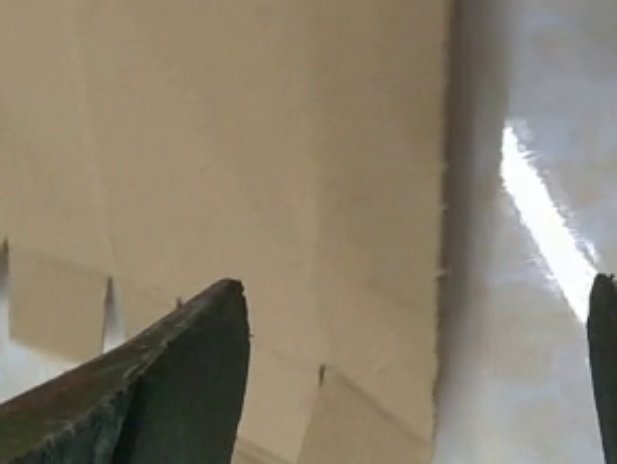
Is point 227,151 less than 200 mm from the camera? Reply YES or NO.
NO

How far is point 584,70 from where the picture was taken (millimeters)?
Roughly 167 mm.

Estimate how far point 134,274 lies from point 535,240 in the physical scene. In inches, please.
The distance is about 6.2 in.

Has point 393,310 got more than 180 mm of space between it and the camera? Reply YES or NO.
YES

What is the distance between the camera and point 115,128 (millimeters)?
Around 273 mm.

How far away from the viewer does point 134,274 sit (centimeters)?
I'd say 30.3 cm.

